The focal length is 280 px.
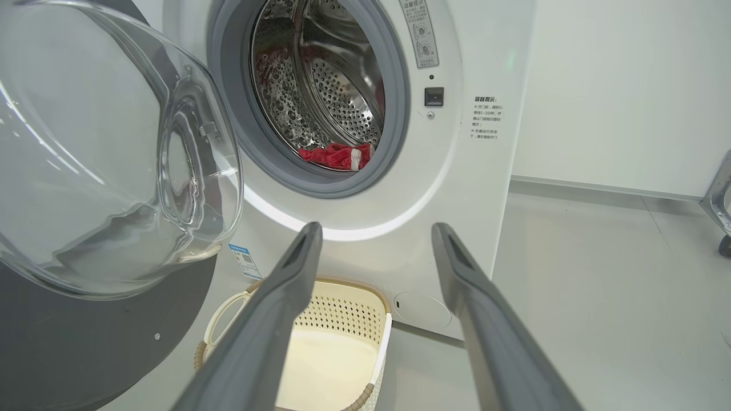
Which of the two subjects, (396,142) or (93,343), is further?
(396,142)

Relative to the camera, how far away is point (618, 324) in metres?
0.54

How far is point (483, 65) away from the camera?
283mm

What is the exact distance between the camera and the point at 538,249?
2.448 ft

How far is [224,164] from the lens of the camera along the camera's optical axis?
13.11 inches

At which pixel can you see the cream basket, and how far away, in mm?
[348,311], 564 mm

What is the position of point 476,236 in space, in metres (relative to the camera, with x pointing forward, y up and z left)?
(0.391, -0.015, -0.158)

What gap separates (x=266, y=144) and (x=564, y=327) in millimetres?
698

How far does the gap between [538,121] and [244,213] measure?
0.84 m

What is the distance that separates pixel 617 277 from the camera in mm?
636

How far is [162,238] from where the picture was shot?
248 mm

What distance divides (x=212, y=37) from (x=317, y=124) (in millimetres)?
408

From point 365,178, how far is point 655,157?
0.85m

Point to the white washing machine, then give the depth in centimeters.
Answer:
[457,188], 36.2 centimeters

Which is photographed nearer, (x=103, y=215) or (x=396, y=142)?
(x=103, y=215)

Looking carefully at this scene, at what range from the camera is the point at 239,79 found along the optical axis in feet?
1.55

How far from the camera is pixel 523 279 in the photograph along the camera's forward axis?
0.67 metres

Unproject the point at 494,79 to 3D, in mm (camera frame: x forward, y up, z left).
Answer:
(284, 153, -135)
